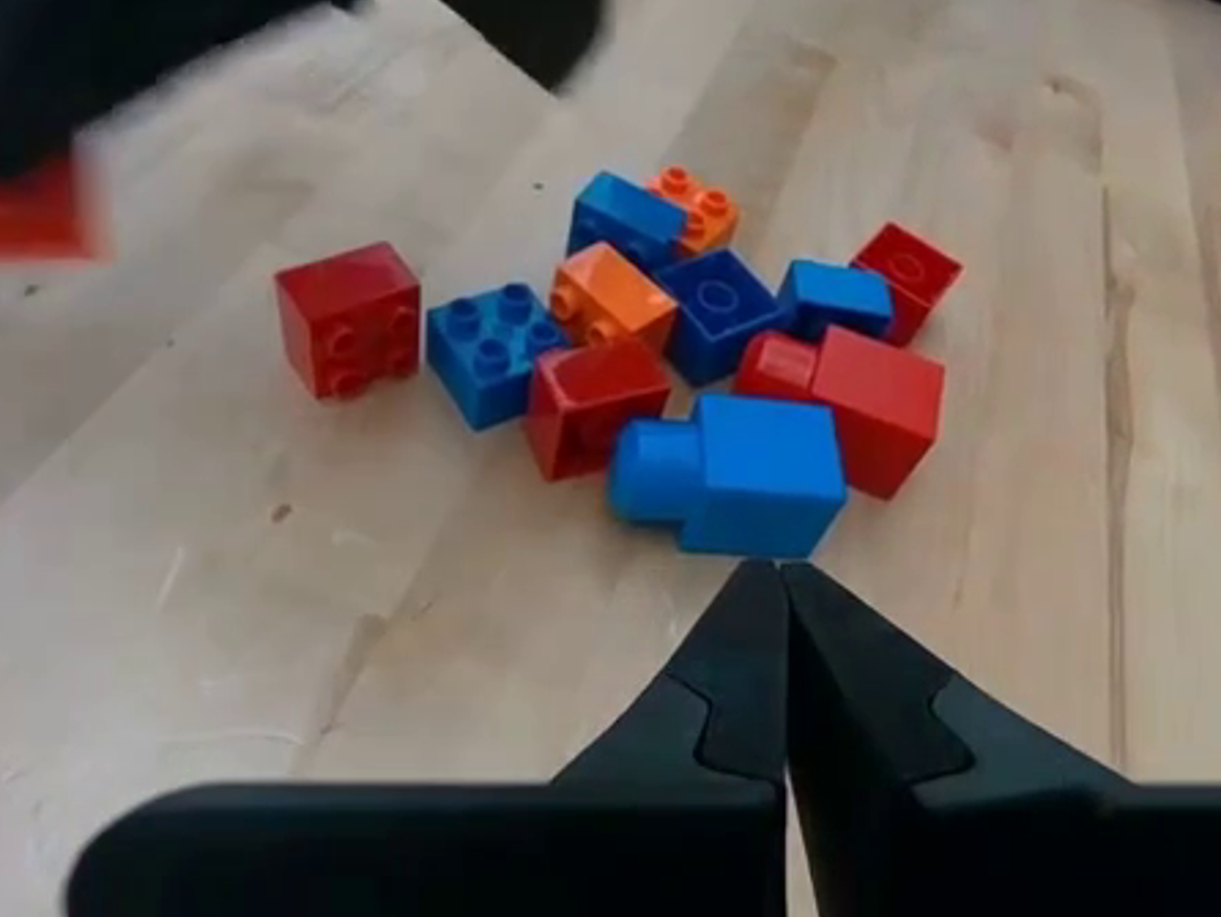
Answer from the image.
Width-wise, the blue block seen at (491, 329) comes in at 0.034 meters.
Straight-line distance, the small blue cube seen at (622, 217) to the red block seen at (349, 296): 0.086 meters.
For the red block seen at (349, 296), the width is 0.036 meters.
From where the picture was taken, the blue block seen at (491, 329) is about 0.247 meters away.
